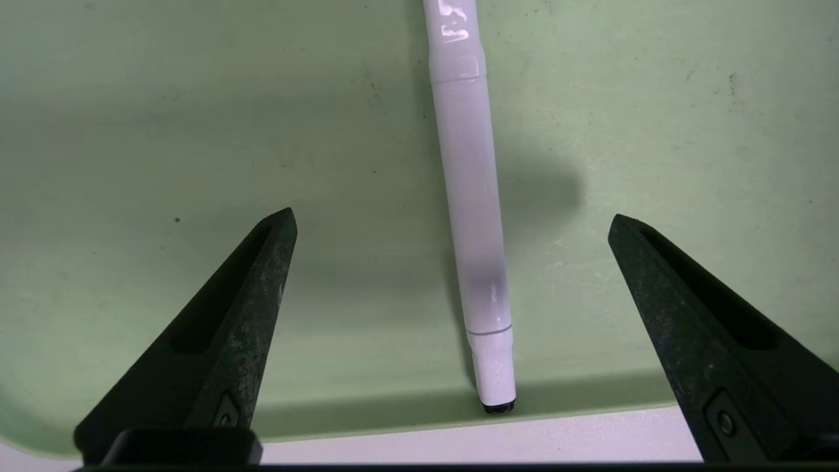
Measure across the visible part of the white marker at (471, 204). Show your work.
Real size: about 1.5 cm
Edges: (449, 207), (499, 202)
Size in the image = sqrt((499 - 449)^2 + (207 - 202)^2) = 50 px
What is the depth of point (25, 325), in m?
0.15
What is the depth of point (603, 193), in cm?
14.2
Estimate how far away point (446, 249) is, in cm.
14.7
